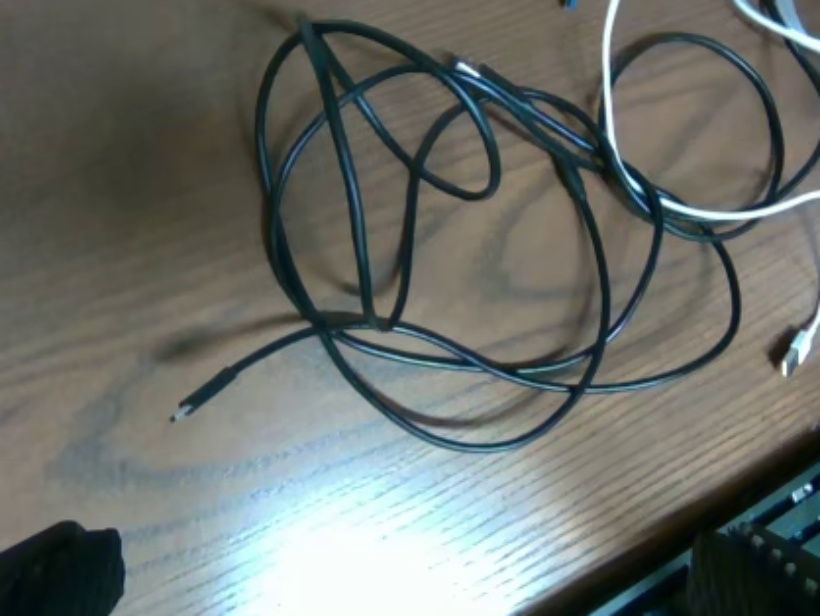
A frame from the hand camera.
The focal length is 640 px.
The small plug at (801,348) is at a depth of 36cm.
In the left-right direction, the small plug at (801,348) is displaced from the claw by 22cm to the right.
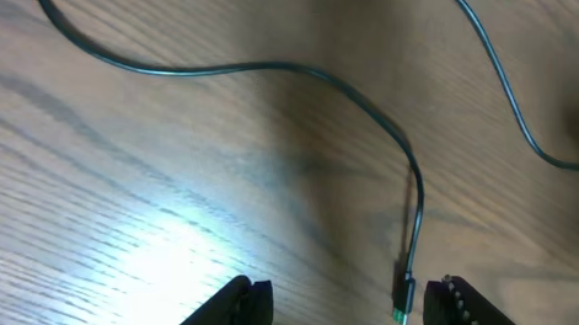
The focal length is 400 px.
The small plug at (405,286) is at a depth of 31cm.
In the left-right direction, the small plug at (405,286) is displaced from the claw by 4cm to the right.
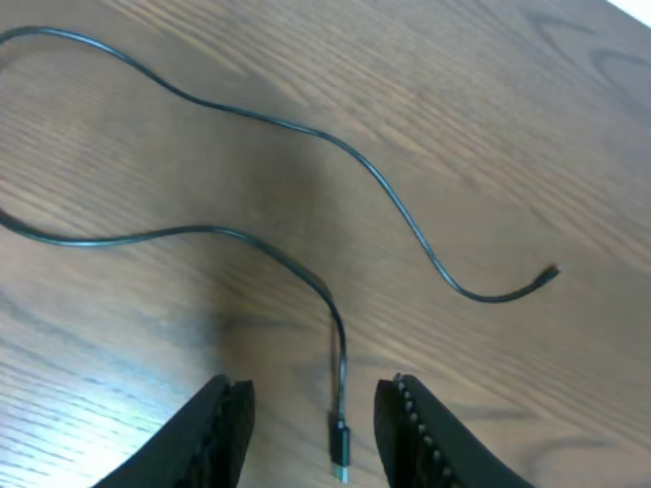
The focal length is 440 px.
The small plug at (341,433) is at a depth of 33cm.
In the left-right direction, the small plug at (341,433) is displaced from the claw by 2cm to the right.
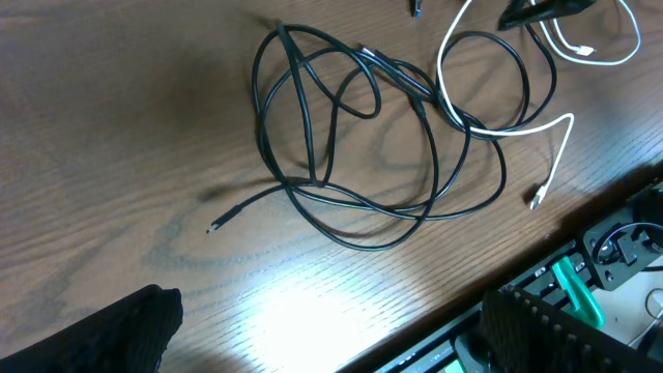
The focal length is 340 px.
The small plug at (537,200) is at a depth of 36cm.
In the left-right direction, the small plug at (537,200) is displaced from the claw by 22cm to the right.
